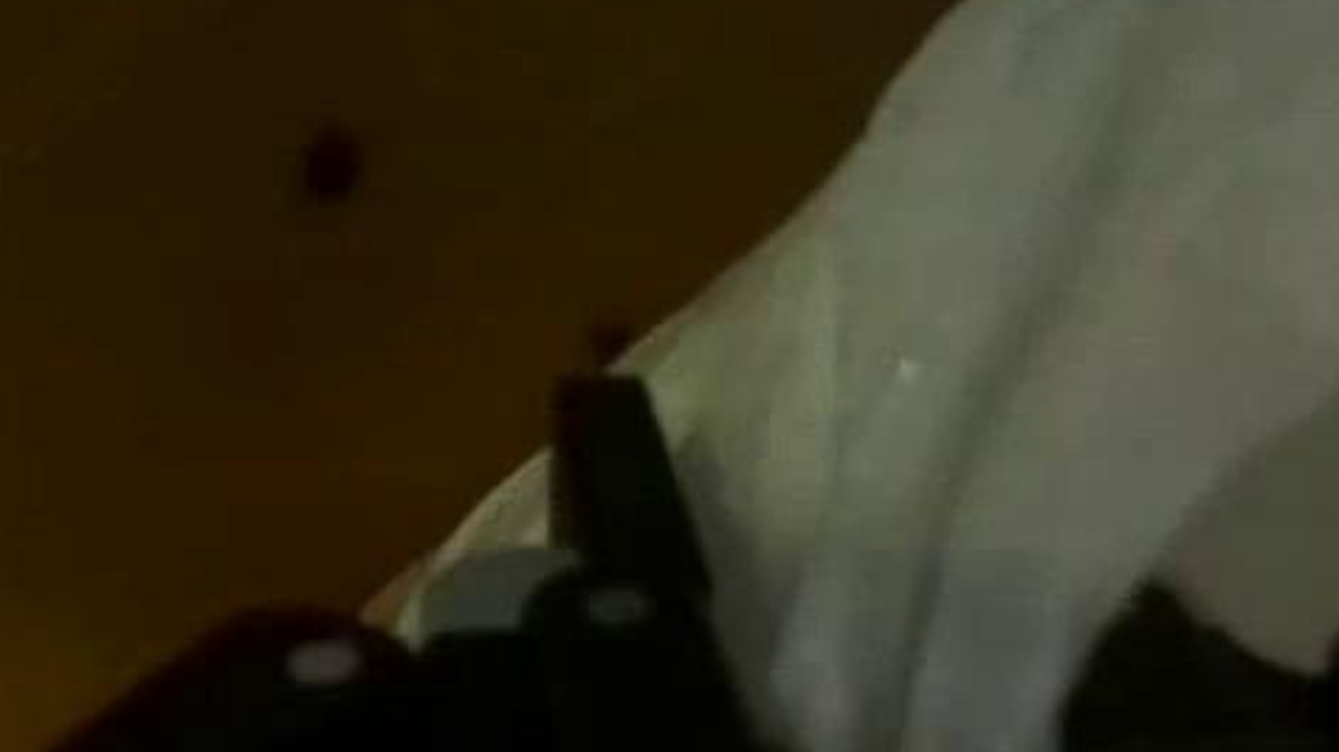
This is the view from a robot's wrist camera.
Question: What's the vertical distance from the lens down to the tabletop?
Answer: The camera is 41.0 centimeters above the tabletop.

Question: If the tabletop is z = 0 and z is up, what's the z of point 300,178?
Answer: Point 300,178 is 0.0 centimeters above the tabletop.

